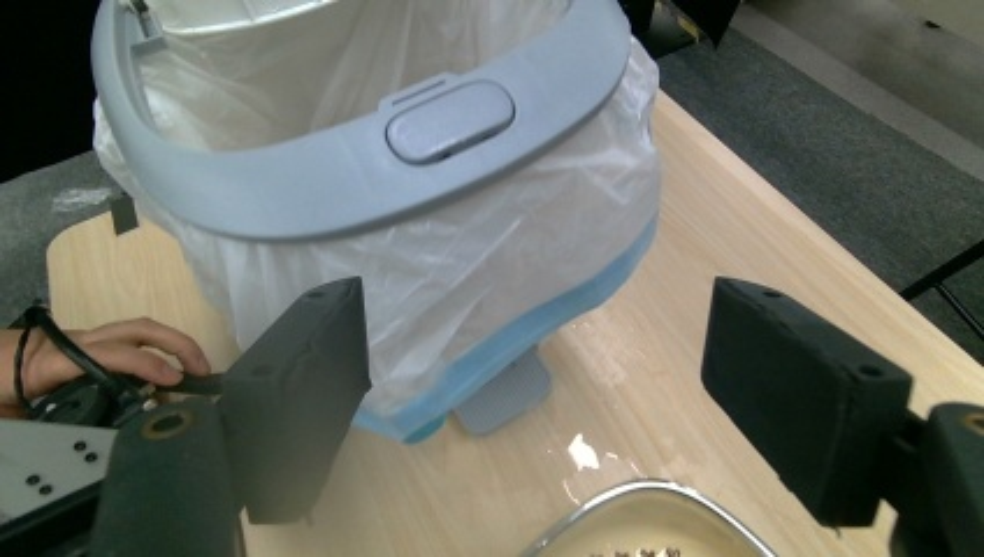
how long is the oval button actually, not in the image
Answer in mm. 40 mm
